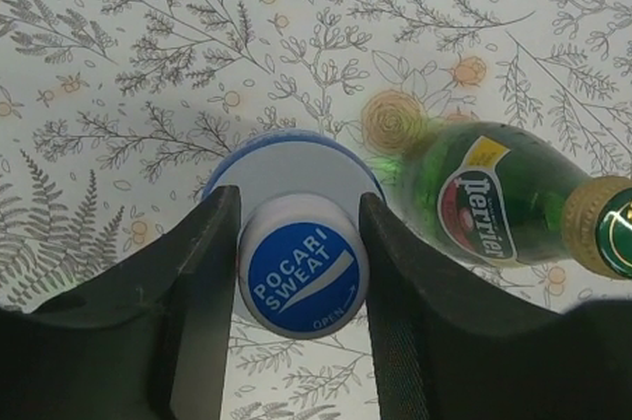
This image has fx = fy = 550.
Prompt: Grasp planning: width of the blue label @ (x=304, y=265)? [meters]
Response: 0.025 m

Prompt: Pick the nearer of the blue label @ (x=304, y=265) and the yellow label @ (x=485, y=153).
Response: The blue label

